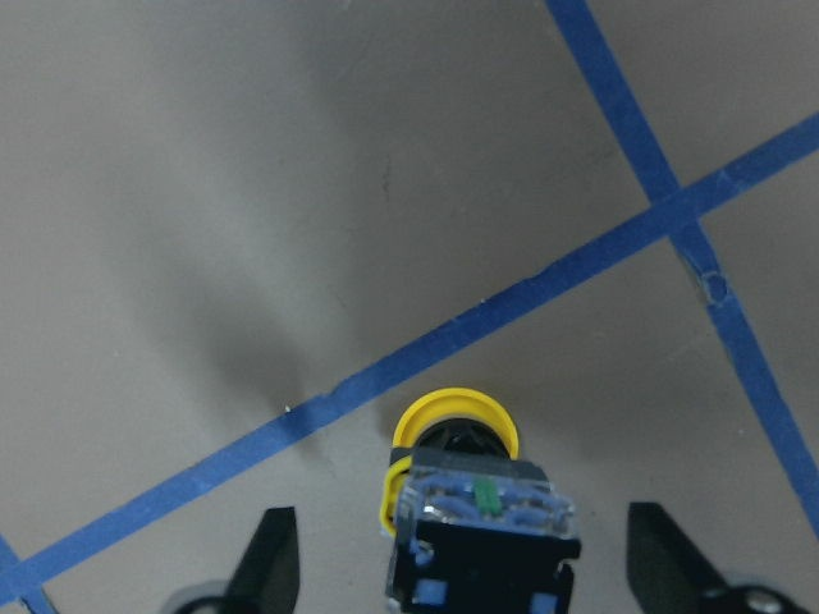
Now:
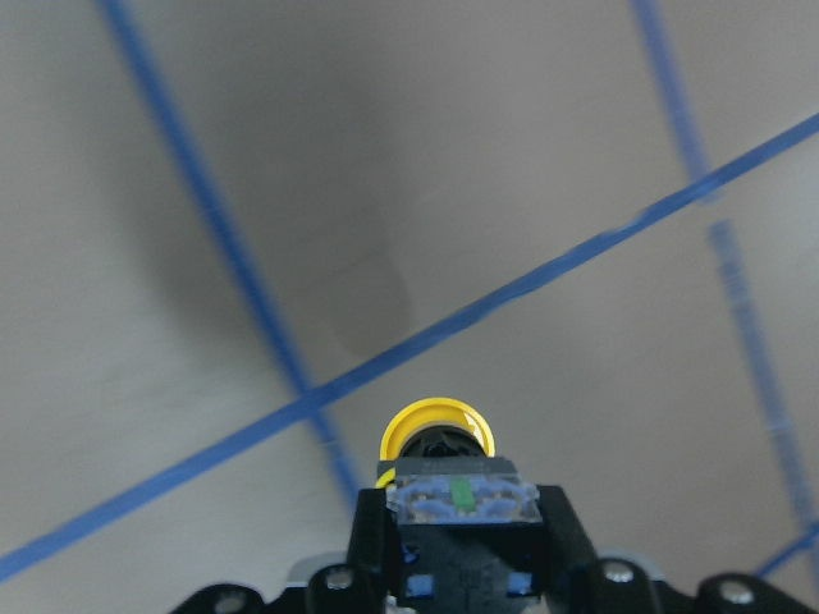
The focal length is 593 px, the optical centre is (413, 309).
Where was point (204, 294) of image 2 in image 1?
[508, 38]
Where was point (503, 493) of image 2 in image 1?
moved
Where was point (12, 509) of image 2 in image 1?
[261, 363]
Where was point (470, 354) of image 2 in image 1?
out of view
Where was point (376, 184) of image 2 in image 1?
out of view
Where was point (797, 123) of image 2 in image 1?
out of view
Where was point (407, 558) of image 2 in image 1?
moved
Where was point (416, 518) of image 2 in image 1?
moved
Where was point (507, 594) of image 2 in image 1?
moved
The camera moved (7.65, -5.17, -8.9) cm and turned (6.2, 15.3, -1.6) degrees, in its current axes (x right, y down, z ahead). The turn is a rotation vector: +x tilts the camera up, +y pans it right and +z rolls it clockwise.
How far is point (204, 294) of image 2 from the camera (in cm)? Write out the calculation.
Match in image 1: (508, 38)
Lens distortion: small
Without the rotation = (508, 38) rotated by (-6.2, -15.3, 1.6) degrees = (354, 115)
Disparity in y = 115 - 294 = -179 px
Pixels from centre = 115 - 309 = -194 px
Depth = (focal length · move down - pixels from centre · move ahead) / disparity = (593 · (-5.17) - (-194) · (-8.9)) / (-179) = (-3065.81 - 1726.6) / (-179) = -4792.41 / (-179) = 26.8 cm
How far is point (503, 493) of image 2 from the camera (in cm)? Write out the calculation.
Match in image 1: it moved, so can't triangulate
Estimated depth ≈ 14.4 cm
